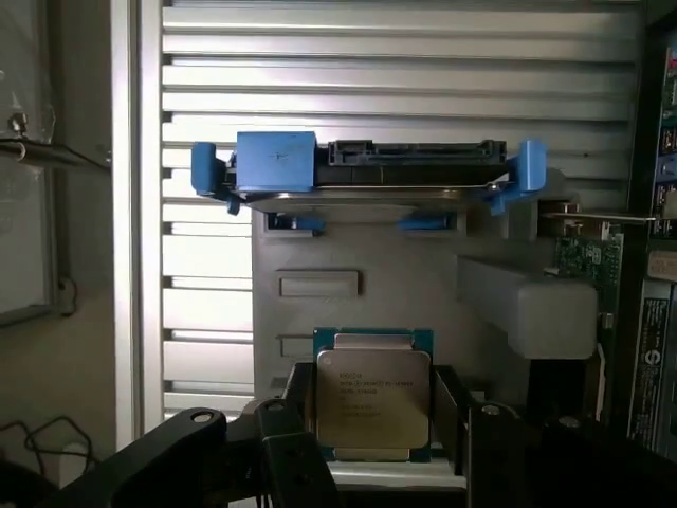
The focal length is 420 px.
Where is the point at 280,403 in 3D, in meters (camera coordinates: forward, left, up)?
(0.107, 0.015, -0.037)

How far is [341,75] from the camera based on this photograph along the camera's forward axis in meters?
0.29

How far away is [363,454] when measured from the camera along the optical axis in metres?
0.14

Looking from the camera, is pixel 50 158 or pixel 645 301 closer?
pixel 645 301

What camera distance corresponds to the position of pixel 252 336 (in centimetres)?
30.7

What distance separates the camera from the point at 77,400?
118.2 centimetres

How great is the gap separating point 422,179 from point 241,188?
61 mm

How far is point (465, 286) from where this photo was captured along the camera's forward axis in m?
0.27

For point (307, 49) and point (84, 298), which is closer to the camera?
point (307, 49)

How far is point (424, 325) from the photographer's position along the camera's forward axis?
0.29m

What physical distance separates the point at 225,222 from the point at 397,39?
0.18m

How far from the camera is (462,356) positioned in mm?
294

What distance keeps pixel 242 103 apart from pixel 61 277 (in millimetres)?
1088

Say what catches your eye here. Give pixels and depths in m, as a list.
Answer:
- blue bracket (277,162): 0.138 m
- cpu (371,396): 0.136 m

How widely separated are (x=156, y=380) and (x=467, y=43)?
1.090 feet

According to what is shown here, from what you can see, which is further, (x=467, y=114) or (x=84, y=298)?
(x=84, y=298)

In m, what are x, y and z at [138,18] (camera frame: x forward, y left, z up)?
(0.296, 0.143, 0.173)

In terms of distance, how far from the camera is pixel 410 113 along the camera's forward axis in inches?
11.52
